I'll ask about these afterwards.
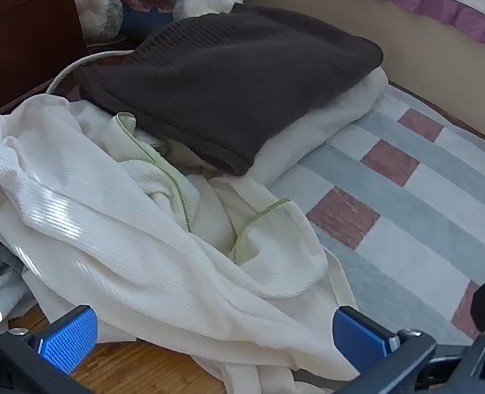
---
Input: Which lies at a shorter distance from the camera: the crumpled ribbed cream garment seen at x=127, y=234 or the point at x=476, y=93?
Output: The crumpled ribbed cream garment seen at x=127, y=234
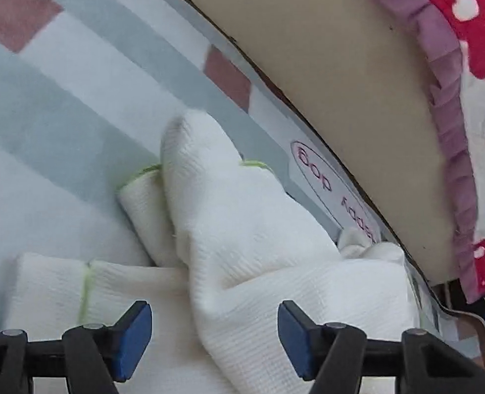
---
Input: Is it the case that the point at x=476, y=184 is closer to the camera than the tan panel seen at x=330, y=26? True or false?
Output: False
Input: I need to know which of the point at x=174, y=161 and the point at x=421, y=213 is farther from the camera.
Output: The point at x=421, y=213
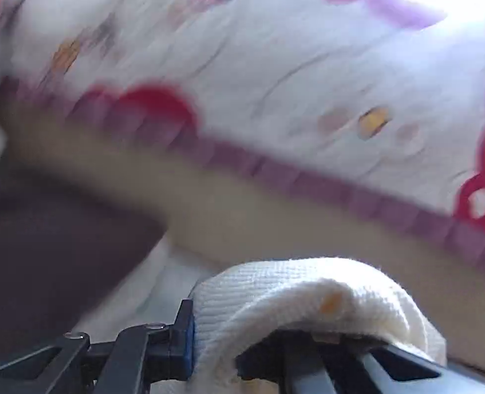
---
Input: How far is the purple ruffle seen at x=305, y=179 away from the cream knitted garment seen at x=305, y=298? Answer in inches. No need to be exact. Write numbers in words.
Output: Seventeen inches
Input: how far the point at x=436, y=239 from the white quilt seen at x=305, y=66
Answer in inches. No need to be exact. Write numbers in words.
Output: Twelve inches
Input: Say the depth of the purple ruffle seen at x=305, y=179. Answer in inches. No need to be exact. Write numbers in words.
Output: Twenty-one inches
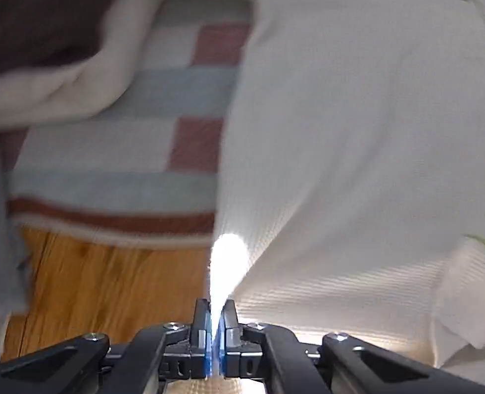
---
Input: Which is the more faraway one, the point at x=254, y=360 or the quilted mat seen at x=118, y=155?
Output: The quilted mat seen at x=118, y=155
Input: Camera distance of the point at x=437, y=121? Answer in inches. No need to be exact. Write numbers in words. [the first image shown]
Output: Twenty-three inches
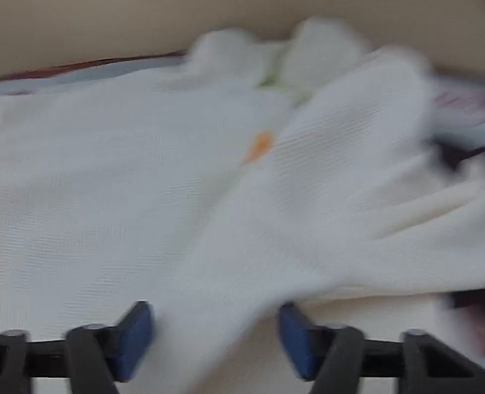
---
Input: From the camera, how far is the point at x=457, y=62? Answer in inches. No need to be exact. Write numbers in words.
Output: Eighteen inches
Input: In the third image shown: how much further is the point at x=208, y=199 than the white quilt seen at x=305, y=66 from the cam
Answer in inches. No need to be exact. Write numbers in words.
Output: Three inches
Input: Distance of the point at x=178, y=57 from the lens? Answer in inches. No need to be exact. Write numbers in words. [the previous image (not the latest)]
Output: Seventeen inches
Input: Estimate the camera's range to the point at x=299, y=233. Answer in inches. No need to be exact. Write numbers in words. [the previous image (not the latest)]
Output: Twelve inches
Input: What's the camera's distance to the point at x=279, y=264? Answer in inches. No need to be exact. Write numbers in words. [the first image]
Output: Fifteen inches
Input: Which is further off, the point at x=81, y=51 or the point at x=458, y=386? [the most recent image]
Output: The point at x=81, y=51
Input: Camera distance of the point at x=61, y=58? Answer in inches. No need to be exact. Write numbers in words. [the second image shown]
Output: Nine inches
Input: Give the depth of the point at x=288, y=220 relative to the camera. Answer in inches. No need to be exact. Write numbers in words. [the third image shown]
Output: Twenty-two inches
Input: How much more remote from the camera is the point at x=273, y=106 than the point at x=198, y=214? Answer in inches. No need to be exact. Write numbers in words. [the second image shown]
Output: Twelve inches
